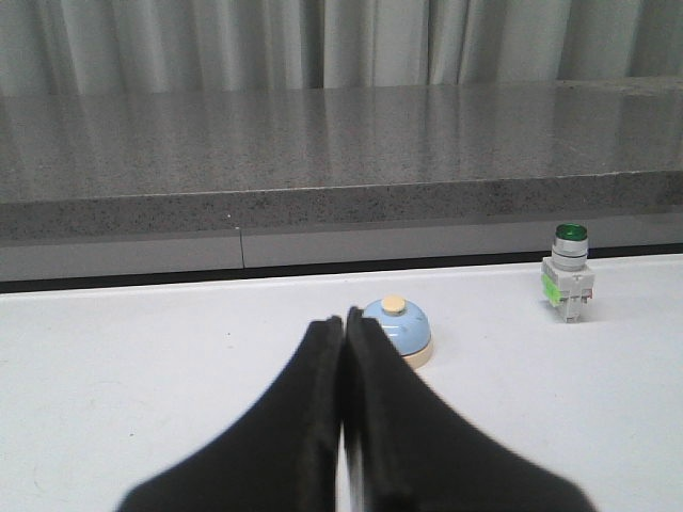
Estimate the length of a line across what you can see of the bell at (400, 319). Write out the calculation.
True size ≈ 5.9 cm
Edges: (381, 299), (432, 354)
Size in pixels = √((432 − 381)² + (354 − 299)²) = 75 px
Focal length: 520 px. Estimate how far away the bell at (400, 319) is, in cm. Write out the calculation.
Distance = focal length × true size ÷ size in pixels = 520 × 5.9 ÷ 75 = 40.9 cm
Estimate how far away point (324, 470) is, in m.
0.071
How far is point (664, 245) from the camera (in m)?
0.571
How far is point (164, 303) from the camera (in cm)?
49.9
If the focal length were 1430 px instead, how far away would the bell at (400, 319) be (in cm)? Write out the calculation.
Distance = focal length × true size ÷ size in pixels = 1430 × 5.9 ÷ 75 = 112.5 cm
